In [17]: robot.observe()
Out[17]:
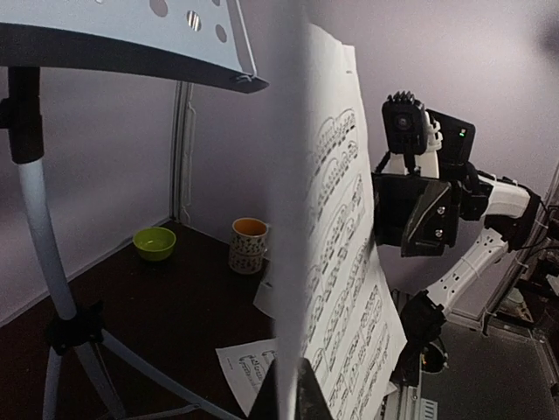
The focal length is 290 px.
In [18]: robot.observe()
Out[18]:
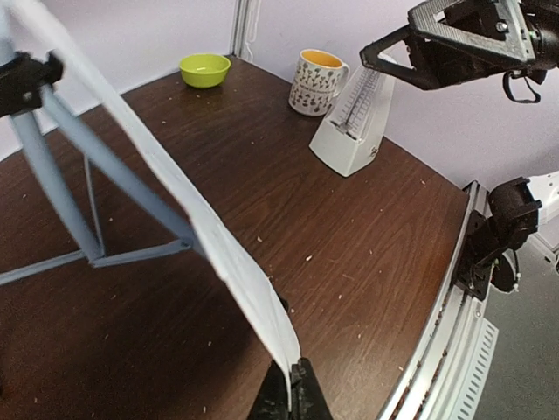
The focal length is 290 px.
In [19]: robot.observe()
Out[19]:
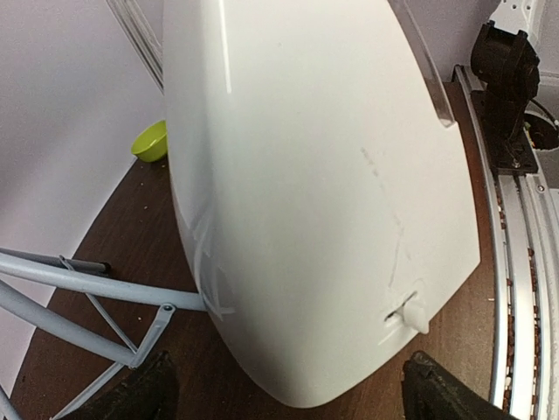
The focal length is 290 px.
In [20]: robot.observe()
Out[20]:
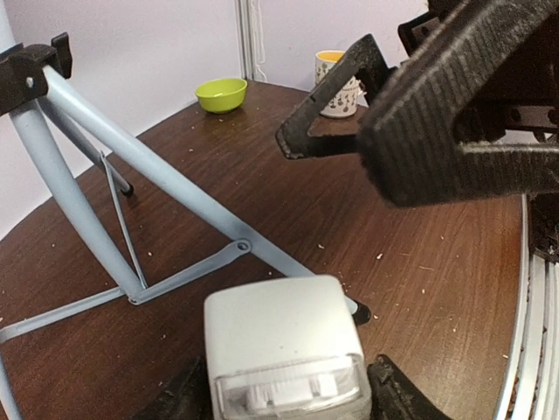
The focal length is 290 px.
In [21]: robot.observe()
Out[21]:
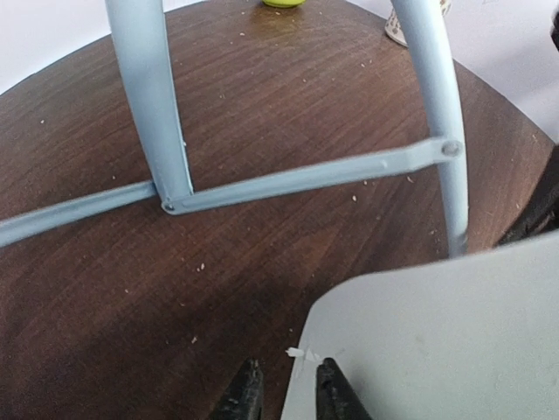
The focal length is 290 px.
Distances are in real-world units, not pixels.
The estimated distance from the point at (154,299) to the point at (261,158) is 14.0 centimeters.
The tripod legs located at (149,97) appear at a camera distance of 9.7 centimeters.
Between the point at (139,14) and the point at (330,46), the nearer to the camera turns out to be the point at (139,14).
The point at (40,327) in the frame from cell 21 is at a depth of 14.4 centimeters.
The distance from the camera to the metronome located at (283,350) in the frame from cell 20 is 6.4 centimeters.
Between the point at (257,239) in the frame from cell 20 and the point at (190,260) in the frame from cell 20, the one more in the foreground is the point at (257,239) in the frame from cell 20.
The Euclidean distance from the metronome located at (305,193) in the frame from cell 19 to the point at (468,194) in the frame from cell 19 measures 6.9 centimeters.
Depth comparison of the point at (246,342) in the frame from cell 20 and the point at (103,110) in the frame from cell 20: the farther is the point at (103,110) in the frame from cell 20.
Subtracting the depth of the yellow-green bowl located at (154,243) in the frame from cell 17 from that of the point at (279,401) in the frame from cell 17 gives -66.4 centimeters.
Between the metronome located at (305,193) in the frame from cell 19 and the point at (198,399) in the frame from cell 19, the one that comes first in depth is the metronome located at (305,193) in the frame from cell 19.
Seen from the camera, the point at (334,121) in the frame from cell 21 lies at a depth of 28.1 centimeters.
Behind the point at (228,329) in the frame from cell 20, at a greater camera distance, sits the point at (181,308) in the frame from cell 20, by 21.4 centimeters.
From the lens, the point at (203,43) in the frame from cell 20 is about 60.8 centimeters away.
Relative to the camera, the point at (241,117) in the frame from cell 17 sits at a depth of 75.7 centimeters.
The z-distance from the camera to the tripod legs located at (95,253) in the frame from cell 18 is 26.2 centimeters.
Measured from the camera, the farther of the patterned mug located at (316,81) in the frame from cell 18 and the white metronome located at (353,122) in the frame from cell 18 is the patterned mug.
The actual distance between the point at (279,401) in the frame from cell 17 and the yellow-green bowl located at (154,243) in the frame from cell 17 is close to 75.1 centimeters.
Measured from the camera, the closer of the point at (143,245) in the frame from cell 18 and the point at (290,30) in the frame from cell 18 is the point at (143,245) in the frame from cell 18.
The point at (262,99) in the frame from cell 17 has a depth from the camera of 71.6 centimeters.
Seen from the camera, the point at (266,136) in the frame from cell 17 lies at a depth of 75.1 centimeters.
